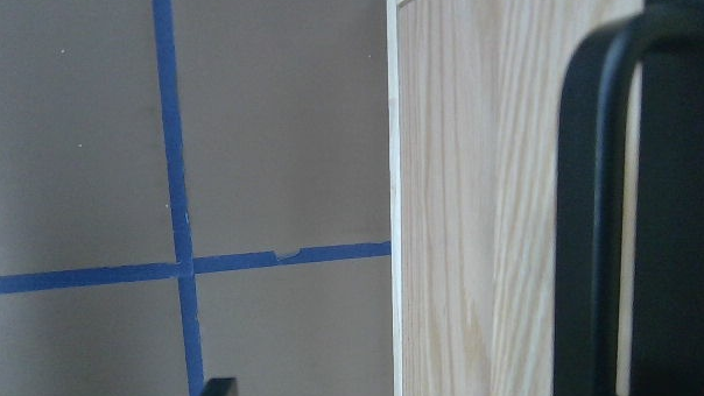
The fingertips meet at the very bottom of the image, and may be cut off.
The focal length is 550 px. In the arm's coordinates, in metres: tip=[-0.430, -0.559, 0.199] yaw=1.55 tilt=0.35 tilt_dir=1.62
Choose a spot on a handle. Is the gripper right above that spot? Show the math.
Handle: pixel (584, 287)
Where the gripper would land: (278, 269)
Error right in the image ≈ 0.024 m
Error up in the image ≈ 0.039 m, after correcting for the viewing angle (in raw pixels, the point is below the landing spot)
Image right, in the arm's axes = (cos(yaw), sin(yaw)) = (cos(1.55), sin(1.55)) = (0.021, 1.000)
Image up, in the arm's axes = (-sin(yaw), cos(yaw)) = (-1.000, 0.021)
Move = error right × image right + error up × image up = 0.024 × (0.021, 1.000) + 0.039 × (-1.000, 0.021) = (-0.038, 0.025) m
Target = tip + move = (-0.430, -0.559) + (-0.038, 0.025) = (-0.468, -0.534) m
Length of the move = √((-0.038)² + 0.025²) = 0.045 m
Lined up (within 0.02 m)? 0.045 ≥ 0.02, so no
